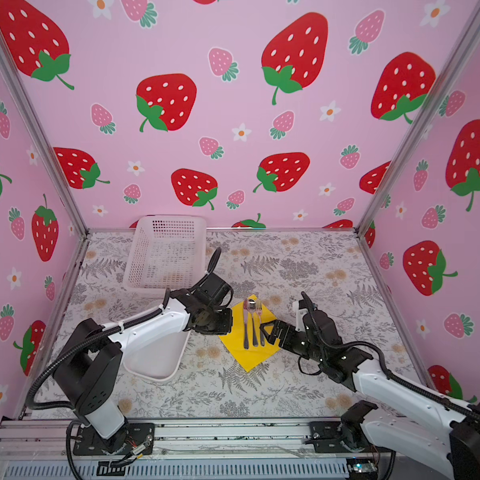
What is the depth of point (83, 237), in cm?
126.5
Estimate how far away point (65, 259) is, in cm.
119.1
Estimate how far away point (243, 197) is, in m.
1.164
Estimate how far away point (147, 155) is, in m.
1.025
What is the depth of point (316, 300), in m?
1.029
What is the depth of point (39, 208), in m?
0.969
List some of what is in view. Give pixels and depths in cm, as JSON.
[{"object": "aluminium base rail frame", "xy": [251, 449], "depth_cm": 74.3}, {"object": "white perforated plastic basket", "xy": [165, 251], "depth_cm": 117.0}]
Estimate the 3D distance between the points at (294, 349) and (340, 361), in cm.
14.4
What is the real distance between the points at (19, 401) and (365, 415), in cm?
93.3
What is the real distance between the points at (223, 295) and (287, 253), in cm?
55.2
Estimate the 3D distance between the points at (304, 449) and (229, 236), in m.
0.771
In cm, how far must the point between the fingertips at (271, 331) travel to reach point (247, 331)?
10.7
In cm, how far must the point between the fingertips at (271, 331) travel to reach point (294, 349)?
11.5
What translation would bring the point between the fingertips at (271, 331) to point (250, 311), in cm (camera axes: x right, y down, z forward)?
-4.4, -3.7, 12.0
